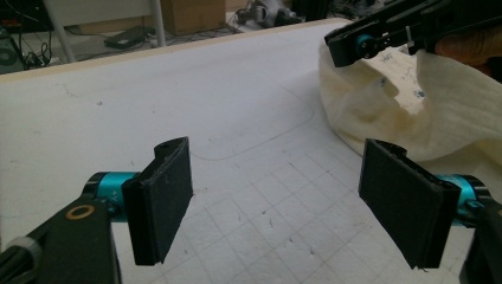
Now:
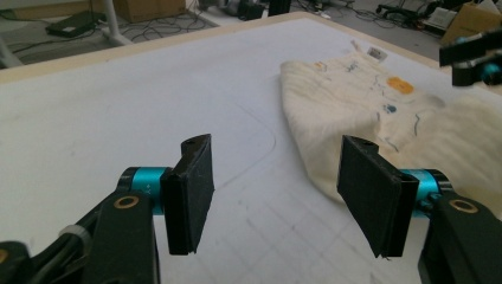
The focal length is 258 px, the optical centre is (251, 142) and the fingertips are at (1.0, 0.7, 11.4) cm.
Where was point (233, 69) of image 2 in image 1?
[277, 60]
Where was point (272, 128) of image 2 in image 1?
[311, 103]
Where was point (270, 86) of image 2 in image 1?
[310, 73]
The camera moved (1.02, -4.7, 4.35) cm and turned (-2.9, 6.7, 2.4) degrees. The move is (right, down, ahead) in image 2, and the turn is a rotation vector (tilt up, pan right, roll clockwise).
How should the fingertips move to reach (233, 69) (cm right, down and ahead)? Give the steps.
In image 1: (277, 60)
Lens distortion: small
Corrected for the turn = (277, 60) rotated by (2.9, -6.7, -2.4) degrees = (243, 45)
Disparity in y = 45 - 69 = -24 px
Pixels from centre = 45 - 142 = -97 px
Depth = (focal length · move down - pixels from centre · move ahead) / disparity = (258 · (-4.7) - (-97) · 4.35) / (-24) = (-1212.6 - (-421.95)) / (-24) = -790.65 / (-24) = 32.9 cm
Right of the camera = (x - centre x) · depth / focal length = (233 - 251) · 32.9 / 258 = -2.3 cm
Down from the camera = (y - centre y) · depth / focal length = (69 - 142) · 32.9 / 258 = -9.3 cm
From the fingertips = (right, down, depth) - fingertips = (-2.3, -9.3, 32.9) - (1.0, 0.7, 11.4) = (-3.3, -10.0, 21.5) cm
Between the fingers? no
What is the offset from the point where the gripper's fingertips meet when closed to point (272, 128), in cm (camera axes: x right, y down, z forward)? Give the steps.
In image 1: (311, 103)
Lens distortion: small
Corrected for the turn = (311, 103) rotated by (2.9, -6.7, -2.4) degrees = (278, 89)
Disparity in y = 89 - 128 = -39 px
Pixels from centre = 89 - 142 = -53 px
Depth = (focal length · move down - pixels from centre · move ahead) / disparity = (258 · (-4.7) - (-53) · 4.35) / (-39) = (-1212.6 - (-230.55)) / (-39) = -982.05 / (-39) = 25.2 cm
Right of the camera = (x - centre x) · depth / focal length = (272 - 251) · 25.2 / 258 = 2.1 cm
Down from the camera = (y - centre y) · depth / focal length = (128 - 142) · 25.2 / 258 = -1.4 cm
From the fingertips = (right, down, depth) - fingertips = (2.1, -1.4, 25.2) - (1.0, 0.7, 11.4) = (1.1, -2.1, 13.8) cm
Between the fingers? no
